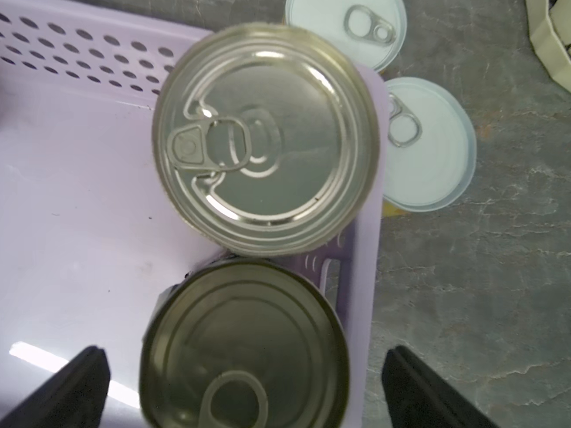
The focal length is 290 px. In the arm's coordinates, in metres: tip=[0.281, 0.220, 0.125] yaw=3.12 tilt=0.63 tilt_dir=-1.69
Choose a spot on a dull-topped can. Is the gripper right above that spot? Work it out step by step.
Dull-topped can: at (245, 362)
Going straight down, the gripper lands at: (242, 359)
Error right in the image ~ 0.001 m
Error up in the image ~ -0.001 m
Image right, in the arm's axes = (cos(yaw), sin(yaw)) = (cos(3.12), sin(3.12)) = (-1.000, 0.022)
Image up, in the arm's axes = (-sin(yaw), cos(yaw)) = (-0.022, -1.000)
Move = error right * image right + error up * image up = 0.001 * (-1.000, 0.022) + (-0.001) * (-0.022, -1.000) = (-0.001, 0.001) m
Goal = tip + move = (0.281, 0.220) + (-0.001, 0.001) = (0.280, 0.221) m
Length of the move = sqrt((-0.001)**2 + 0.001**2) = 0.001 m
Lined up (within 0.02 m)? 0.001 < 0.02, so yes
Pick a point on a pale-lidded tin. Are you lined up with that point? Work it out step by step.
Pale-lidded tin: at (268, 137)
Going straight down, the gripper lands at: (242, 359)
Error right in the image ~ 0.008 m
Error up in the image ~ 0.073 m
Image right, in the arm's axes = (cos(yaw), sin(yaw)) = (cos(3.12), sin(3.12)) = (-1.000, 0.022)
Image up, in the arm's axes = (-sin(yaw), cos(yaw)) = (-0.022, -1.000)
Move = error right * image right + error up * image up = 0.008 * (-1.000, 0.022) + 0.073 * (-0.022, -1.000) = (-0.010, -0.073) m
Goal = tip + move = (0.281, 0.220) + (-0.010, -0.073) = (0.271, 0.147) m
Length of the move = sqrt((-0.010)**2 + (-0.073)**2) = 0.074 m
Lined up (within 0.02 m)? 0.074 >= 0.02, so no
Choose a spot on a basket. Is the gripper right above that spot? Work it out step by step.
Basket: at (27, 239)
Going straight down, the gripper lands at: (242, 359)
Error right in the image ~ -0.142 m
Error up in the image ~ 0.039 m
Image right, in the arm's axes = (cos(yaw), sin(yaw)) = (cos(3.12), sin(3.12)) = (-1.000, 0.022)
Image up, in the arm's axes = (-sin(yaw), cos(yaw)) = (-0.022, -1.000)
Move = error right * image right + error up * image up = -0.142 * (-1.000, 0.022) + 0.039 * (-0.022, -1.000) = (0.141, -0.042) m
Goal = tip + move = (0.281, 0.220) + (0.141, -0.042) = (0.422, 0.178) m
Length of the move = sqrt(0.141**2 + (-0.042)**2) = 0.147 m
Lined up (within 0.02 m)? 0.147 >= 0.02, so no
